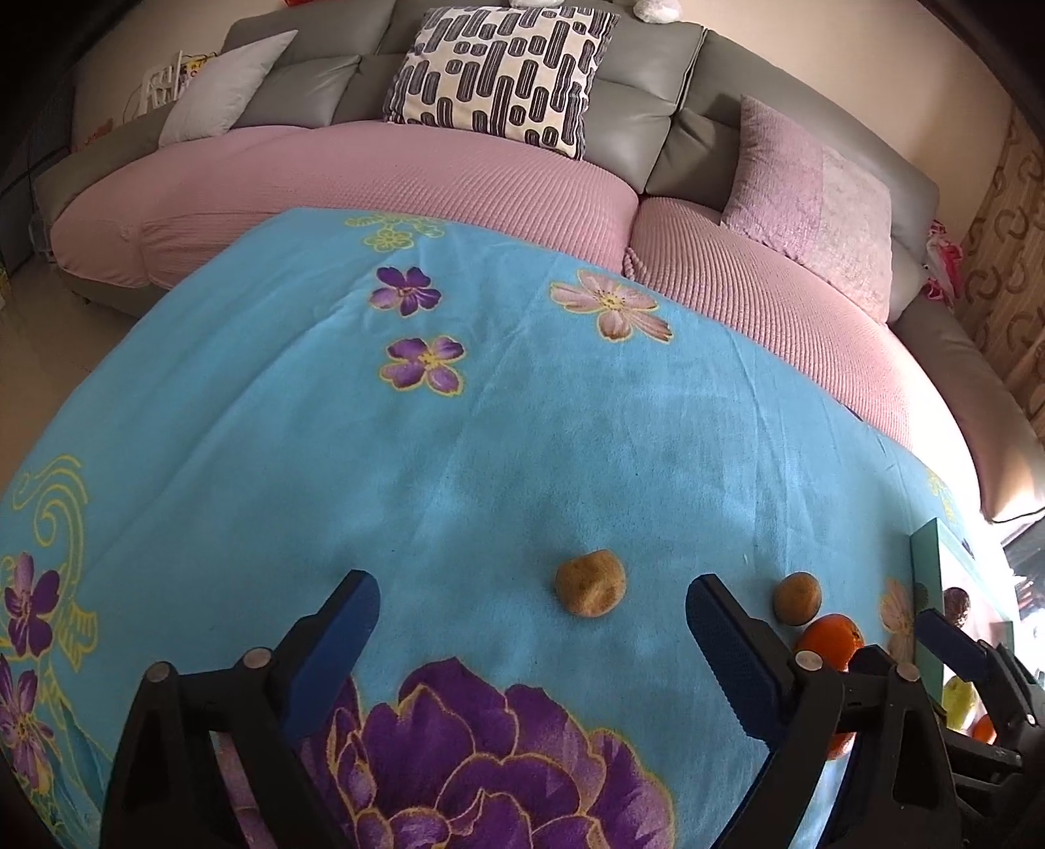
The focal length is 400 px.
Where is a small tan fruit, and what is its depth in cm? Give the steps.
Position in the image: (589, 585)
Edges: (559, 598), (624, 572)
Span in the image = √((624 − 559)² + (598 − 572)²) = 70 px
Real span ≈ 2.4 cm
Depth = focal length × real span ÷ span in the image = 400 × 2.4 ÷ 70 = 13.7 cm
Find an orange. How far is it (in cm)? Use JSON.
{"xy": [836, 638], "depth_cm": 12.6}
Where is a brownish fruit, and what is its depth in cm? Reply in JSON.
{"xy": [796, 597], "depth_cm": 14.7}
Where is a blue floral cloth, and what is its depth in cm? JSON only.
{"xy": [451, 411], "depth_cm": 17.2}
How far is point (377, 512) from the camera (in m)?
0.14
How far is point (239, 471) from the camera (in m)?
0.13
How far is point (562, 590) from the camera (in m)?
0.13
